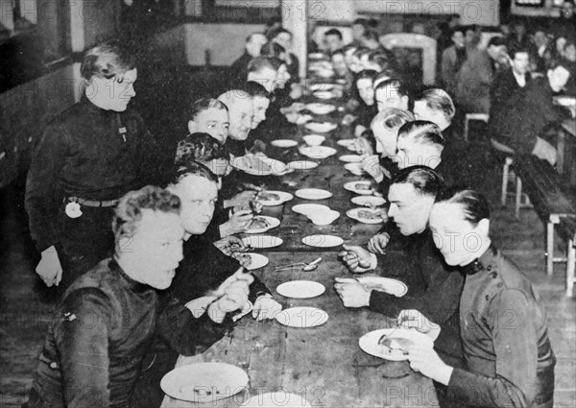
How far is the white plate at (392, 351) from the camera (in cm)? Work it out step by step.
Opposite edges: (358, 344), (433, 344)
Physical size ≈ 27.6 cm
Size in pixels = 433 - 358 = 75 px
Focal length ≈ 670 px
Depth = focal length × physical size / size in pixels = 670 × 27.6 / 75 = 246.6 cm
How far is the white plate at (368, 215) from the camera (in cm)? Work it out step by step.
Opposite edges: (345, 213), (387, 217)
Physical size ≈ 24.1 cm
Size in pixels = √((387 - 345)² + (217 - 213)²) = 42 px
Depth = focal length × physical size / size in pixels = 670 × 24.1 / 42 = 384.5 cm
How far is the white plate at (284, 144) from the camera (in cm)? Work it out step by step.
Opposite edges: (270, 143), (298, 143)
Physical size ≈ 23.4 cm
Size in pixels = 298 - 270 = 28 px
Depth = focal length × physical size / size in pixels = 670 × 23.4 / 28 = 559.9 cm
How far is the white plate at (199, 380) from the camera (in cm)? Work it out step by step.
Opposite edges: (160, 382), (248, 382)
Physical size ≈ 30.1 cm
Size in pixels = 248 - 160 = 88 px
Depth = focal length × physical size / size in pixels = 670 × 30.1 / 88 = 229.2 cm
